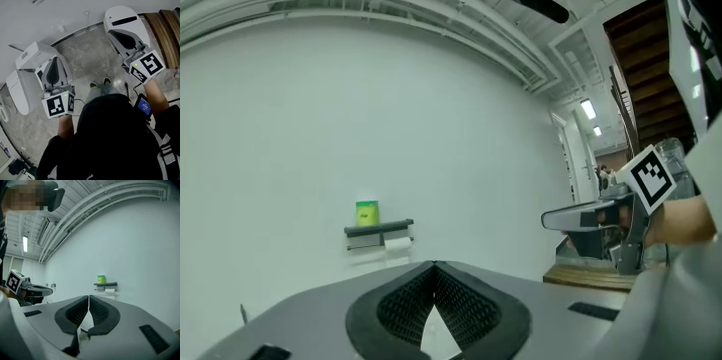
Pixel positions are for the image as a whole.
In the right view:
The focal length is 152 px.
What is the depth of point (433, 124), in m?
0.943
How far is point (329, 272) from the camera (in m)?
0.558
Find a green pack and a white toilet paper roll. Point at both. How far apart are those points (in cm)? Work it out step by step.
Green pack: at (366, 212), depth ≈ 60.1 cm
White toilet paper roll: at (397, 244), depth ≈ 62.6 cm
Gap in the image plane ≈ 18.8 cm
Depth gap = 62.6 - 60.1 = 2.5 cm
Total distance = sqrt(gap in the image plane^2 + depth gap^2) = sqrt(18.8^2 + 2.5^2) = 19.0 cm
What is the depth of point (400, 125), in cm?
83.9
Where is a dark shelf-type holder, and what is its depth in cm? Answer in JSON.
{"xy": [379, 229], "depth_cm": 61.9}
